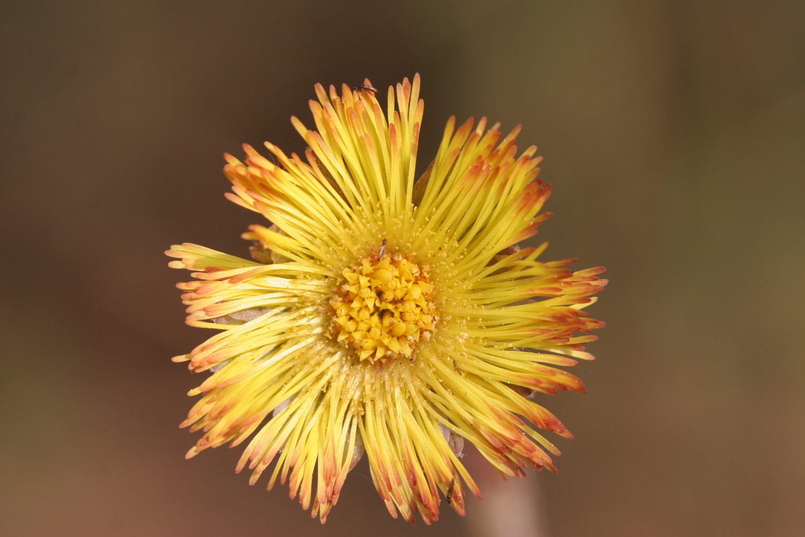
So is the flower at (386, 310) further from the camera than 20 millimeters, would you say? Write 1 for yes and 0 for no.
1
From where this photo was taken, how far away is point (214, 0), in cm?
4.4 centimeters
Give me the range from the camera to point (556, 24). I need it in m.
0.046 meters
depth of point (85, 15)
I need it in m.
0.044 meters
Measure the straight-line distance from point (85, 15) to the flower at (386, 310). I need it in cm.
3.2 centimeters
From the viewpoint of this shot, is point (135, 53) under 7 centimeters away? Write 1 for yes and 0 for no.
1
